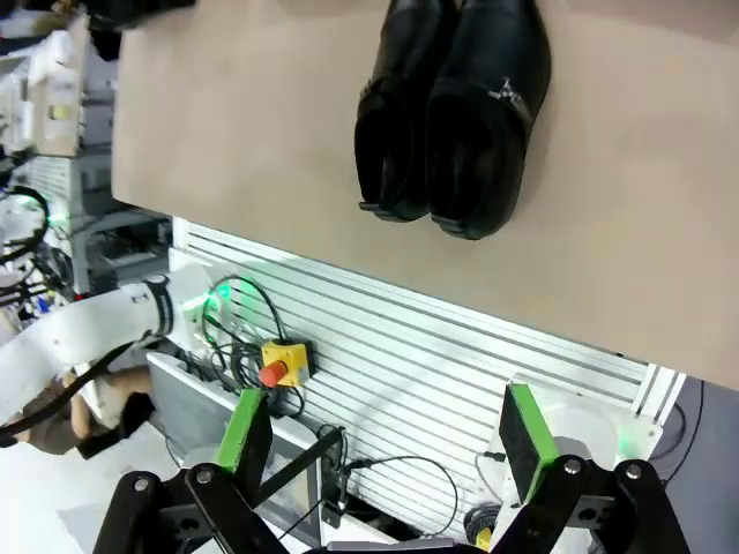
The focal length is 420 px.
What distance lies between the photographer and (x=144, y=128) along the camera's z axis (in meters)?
0.701

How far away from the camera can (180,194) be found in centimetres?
66.6

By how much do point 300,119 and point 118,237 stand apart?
6.393 feet

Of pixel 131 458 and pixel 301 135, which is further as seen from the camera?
pixel 131 458

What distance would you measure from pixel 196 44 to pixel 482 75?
0.526 metres

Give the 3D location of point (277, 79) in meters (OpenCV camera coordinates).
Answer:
(-0.122, -0.272, 0.499)

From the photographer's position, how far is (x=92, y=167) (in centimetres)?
145.3

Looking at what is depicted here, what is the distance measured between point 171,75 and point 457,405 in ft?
2.438

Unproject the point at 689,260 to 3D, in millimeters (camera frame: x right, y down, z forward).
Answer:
(284, -22, 296)

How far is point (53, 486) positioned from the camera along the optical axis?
2088mm

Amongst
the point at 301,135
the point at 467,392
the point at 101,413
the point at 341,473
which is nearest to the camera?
the point at 301,135

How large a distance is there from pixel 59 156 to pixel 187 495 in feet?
6.366

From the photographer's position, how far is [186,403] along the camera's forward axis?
97.7cm

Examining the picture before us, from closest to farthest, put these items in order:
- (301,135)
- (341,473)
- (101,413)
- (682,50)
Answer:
1. (682,50)
2. (301,135)
3. (341,473)
4. (101,413)

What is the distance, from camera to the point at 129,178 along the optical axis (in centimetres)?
76.3

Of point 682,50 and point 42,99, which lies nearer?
point 682,50

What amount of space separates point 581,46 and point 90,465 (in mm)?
3344

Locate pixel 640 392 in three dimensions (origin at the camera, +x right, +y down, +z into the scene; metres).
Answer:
(0.354, 0.142, 0.458)

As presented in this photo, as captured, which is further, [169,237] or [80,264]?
[169,237]

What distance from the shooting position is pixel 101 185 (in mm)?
1520

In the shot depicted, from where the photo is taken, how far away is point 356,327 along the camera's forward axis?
2.283 feet

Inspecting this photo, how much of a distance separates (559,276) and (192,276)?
75.3 cm

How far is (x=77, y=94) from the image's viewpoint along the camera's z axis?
48.30 inches
